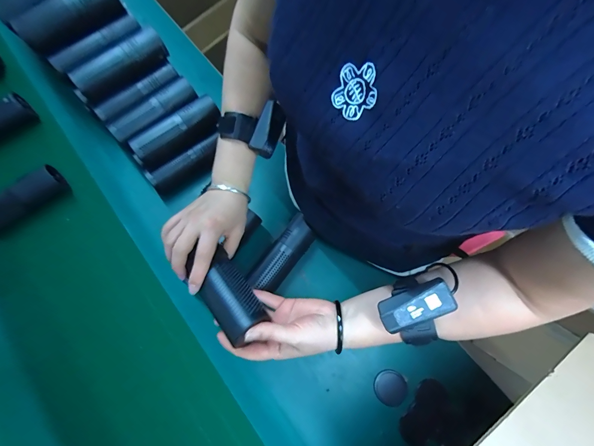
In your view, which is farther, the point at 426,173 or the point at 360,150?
the point at 360,150

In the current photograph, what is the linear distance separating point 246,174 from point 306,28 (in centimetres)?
22.4

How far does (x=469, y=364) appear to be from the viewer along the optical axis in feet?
1.60

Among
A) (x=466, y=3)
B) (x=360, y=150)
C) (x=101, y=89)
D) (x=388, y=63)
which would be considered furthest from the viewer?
(x=101, y=89)

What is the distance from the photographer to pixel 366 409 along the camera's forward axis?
0.48m

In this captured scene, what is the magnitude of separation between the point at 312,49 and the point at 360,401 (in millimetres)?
504

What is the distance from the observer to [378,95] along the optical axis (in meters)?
0.19

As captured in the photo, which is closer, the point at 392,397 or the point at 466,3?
the point at 466,3

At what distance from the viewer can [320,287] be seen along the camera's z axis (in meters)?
0.53

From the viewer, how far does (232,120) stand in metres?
0.39

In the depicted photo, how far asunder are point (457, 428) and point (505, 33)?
538 mm

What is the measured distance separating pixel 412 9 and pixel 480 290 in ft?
0.84

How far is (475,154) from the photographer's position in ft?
0.54

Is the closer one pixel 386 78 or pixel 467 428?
pixel 386 78

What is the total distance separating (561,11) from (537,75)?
0.078ft

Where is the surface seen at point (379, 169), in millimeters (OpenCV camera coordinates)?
(56, -36, 202)

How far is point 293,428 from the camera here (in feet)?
1.55

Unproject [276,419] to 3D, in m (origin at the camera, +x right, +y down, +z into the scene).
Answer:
(-0.033, 0.319, 0.480)

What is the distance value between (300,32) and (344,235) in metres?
0.27

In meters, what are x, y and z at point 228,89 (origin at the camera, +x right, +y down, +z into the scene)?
(-0.091, -0.178, 0.392)

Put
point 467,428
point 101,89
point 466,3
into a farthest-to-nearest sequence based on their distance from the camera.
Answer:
point 101,89 > point 467,428 > point 466,3

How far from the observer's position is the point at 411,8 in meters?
0.16

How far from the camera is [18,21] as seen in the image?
1.638 feet
